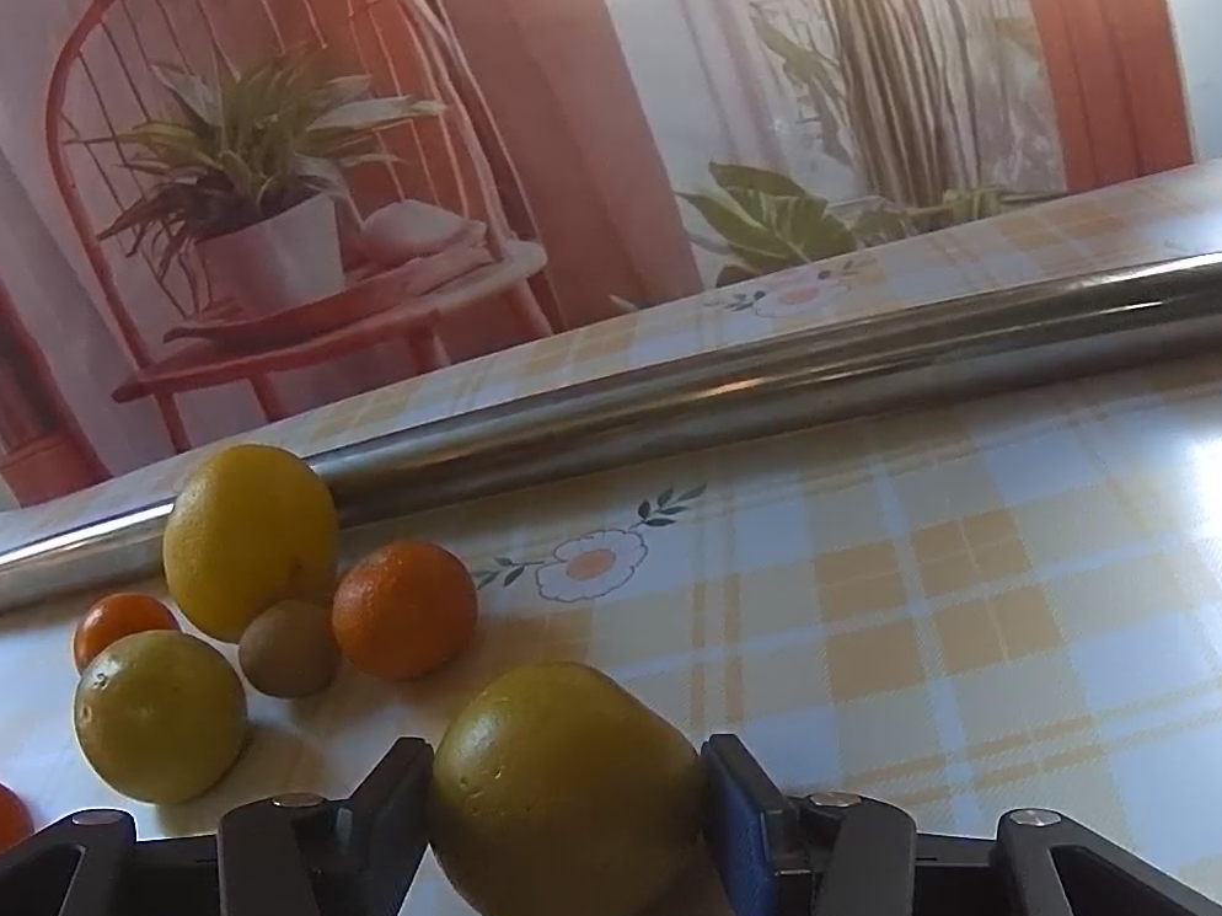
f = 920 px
> If a pointer landed on the orange at (408, 609) when it was meant for the lemon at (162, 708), which direction would correct it, right or left?
Left.
> If the picture were reflected across its vertical centre line, is the orange at (408, 609) then to the right or left of the lemon?
Left.
> Which way should the yellow fruit at (251, 531) be pushed to move it toward the nearest side edge of the photo, left or right?
Left.
